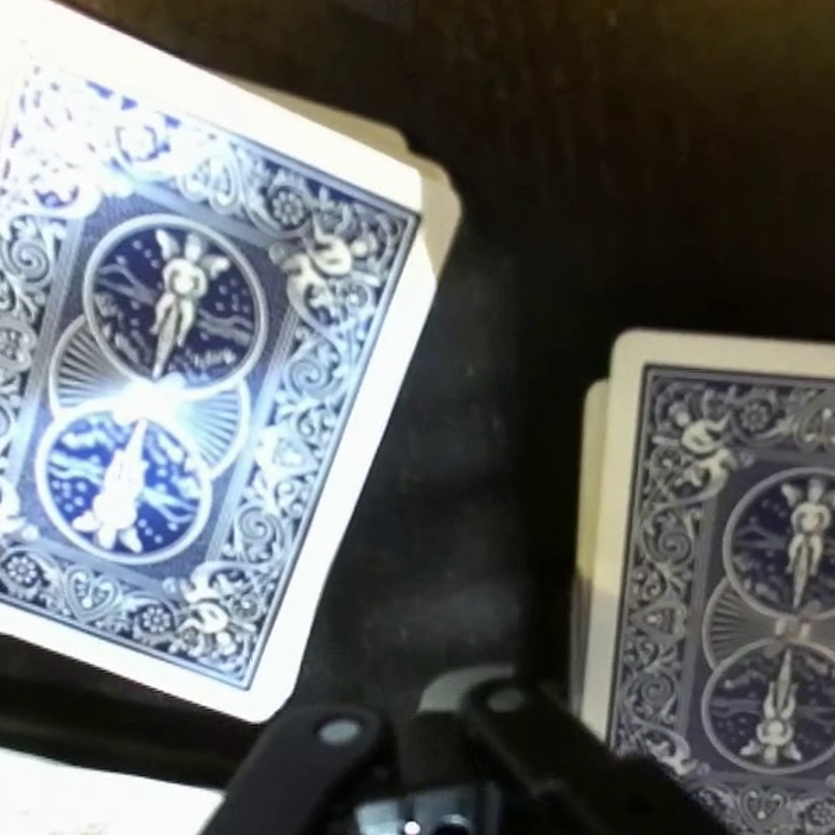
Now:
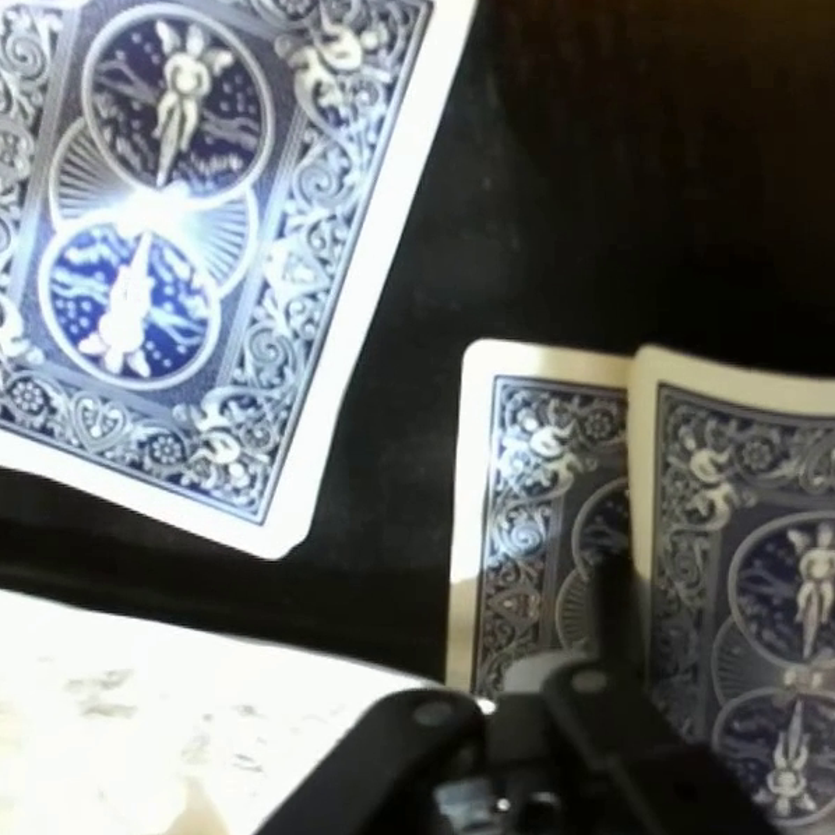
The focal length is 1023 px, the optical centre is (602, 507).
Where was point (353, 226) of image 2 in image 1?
[342, 414]
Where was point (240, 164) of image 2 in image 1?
[234, 358]
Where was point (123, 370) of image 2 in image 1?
[115, 546]
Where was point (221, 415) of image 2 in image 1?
[210, 587]
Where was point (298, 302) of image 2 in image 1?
[286, 483]
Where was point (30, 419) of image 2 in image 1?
[23, 591]
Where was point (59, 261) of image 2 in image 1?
[56, 446]
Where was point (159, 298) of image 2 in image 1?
[153, 479]
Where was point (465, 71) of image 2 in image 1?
[450, 274]
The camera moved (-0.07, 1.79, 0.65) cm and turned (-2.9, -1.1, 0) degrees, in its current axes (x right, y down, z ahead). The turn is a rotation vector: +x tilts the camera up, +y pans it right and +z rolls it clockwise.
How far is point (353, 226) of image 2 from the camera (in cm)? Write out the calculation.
In image 1: (342, 414)
Lens distortion: small
Corrected for the turn = (342, 414) rotated by (2.9, 1.1, 0) degrees = (361, 362)
Parallax in y = 362 - 226 = 136 px
Pixels from centre = 362 - 507 = -145 px
Depth = (focal length × move down - pixels from centre × move ahead) / parallax = (1023 × 1.79 - (-145) × 0.65) / 136 = (1831.17 - (-94.25)) / 136 = 1925.42 / 136 = 14.2 cm
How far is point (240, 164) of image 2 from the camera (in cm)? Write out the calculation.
In image 1: (234, 358)
Lens distortion: small
Corrected for the turn = (234, 358) rotated by (2.9, 1.1, 0) degrees = (253, 306)
Parallax in y = 306 - 164 = 142 px
Pixels from centre = 306 - 507 = -201 px
Depth = (focal length × move down - pixels from centre × move ahead) / parallax = (1023 × 1.79 - (-201) × 0.65) / 142 = (1831.17 - (-130.65)) / 142 = 1961.82 / 142 = 13.8 cm
